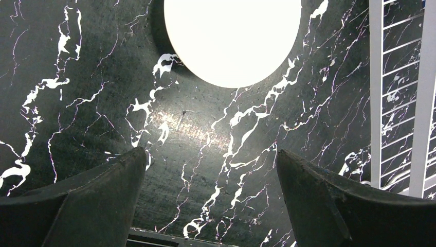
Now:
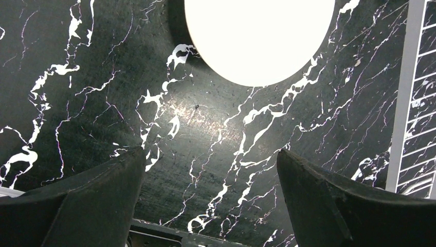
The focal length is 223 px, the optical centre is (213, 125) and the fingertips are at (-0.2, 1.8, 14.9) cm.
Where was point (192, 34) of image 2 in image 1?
[173, 44]
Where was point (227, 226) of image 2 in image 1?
[222, 229]
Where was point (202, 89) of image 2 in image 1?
[188, 95]
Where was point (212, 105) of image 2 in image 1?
[198, 109]
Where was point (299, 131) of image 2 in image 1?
[284, 131]
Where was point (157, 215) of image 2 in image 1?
[152, 222]
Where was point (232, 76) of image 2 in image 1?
[213, 80]
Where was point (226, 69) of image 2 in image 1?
[208, 73]
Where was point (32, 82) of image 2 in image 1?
[24, 97]
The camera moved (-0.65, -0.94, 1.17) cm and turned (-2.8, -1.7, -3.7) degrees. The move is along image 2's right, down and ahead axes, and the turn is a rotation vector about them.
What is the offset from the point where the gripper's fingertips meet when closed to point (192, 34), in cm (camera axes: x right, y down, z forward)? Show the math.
In image 1: (173, 44)
Lens distortion: small
With the camera's turn undone = (173, 44) rotated by (2.8, 1.7, 3.7) degrees = (185, 30)
Shift in x = 185 − 192 = -7 px, too small to triangulate
Estimated depth ≈ 15.5 cm
Right of the camera = (x − centre x) × depth ÷ focal length = (192 − 213) × 15.5 ÷ 223 = -1.5 cm
Down from the camera = (y − centre y) × depth ÷ focal length = (34 − 125) × 15.5 ÷ 223 = -6.3 cm
From the fingertips = (right, down, depth) − fingertips = (-1.5, -6.3, 15.5) − (-0.2, 1.8, 14.9) = (-1.3, -8.1, 0.6) cm
Is that point where the fingertips would close? no
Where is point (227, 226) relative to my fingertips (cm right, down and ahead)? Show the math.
In image 1: (222, 229)
Lens distortion: small
With the camera's turn undone = (222, 229) rotated by (2.8, 1.7, 3.7) degrees = (222, 217)
Shift in y = 217 − 226 = -9 px, too small to triangulate
Estimated depth ≈ 32.6 cm
Right of the camera = (x − centre x) × depth ÷ focal length = (227 − 213) × 32.6 ÷ 223 = 2.0 cm
Down from the camera = (y − centre y) × depth ÷ focal length = (226 − 125) × 32.6 ÷ 223 = 14.8 cm
From the fingertips = (right, down, depth) − fingertips = (2.0, 14.8, 32.6) − (-0.2, 1.8, 14.9) = (2.2, 13.0, 17.7) cm
Is that point where the fingertips would close? no
